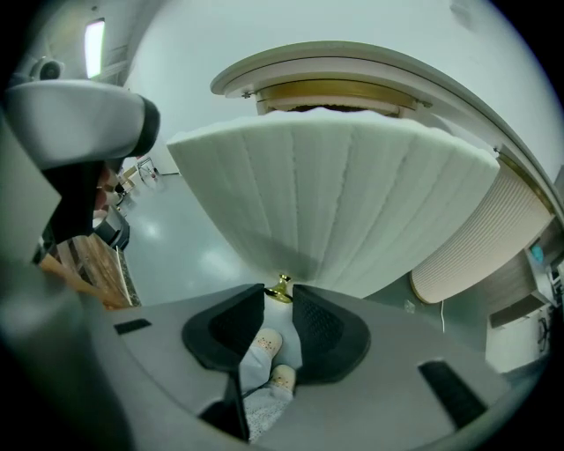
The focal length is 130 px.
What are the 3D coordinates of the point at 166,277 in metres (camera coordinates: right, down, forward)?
(-0.881, 0.422, 0.774)

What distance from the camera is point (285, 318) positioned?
548mm

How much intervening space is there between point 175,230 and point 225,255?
0.68 m

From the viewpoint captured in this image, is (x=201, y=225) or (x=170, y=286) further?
(x=201, y=225)

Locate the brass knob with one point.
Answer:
(279, 288)

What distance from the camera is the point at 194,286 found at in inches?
28.71

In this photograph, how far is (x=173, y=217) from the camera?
47.40 inches

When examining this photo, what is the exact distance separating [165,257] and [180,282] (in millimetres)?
324

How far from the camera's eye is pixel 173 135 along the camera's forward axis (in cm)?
129.4

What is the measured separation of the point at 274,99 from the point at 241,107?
0.80m

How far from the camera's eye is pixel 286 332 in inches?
19.89

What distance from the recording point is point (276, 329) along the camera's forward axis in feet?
1.70

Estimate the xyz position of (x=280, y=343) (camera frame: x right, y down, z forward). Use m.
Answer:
(-0.006, 0.519, 0.449)

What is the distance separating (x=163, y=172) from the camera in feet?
7.47

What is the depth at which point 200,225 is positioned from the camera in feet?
3.46

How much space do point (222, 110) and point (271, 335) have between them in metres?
1.44
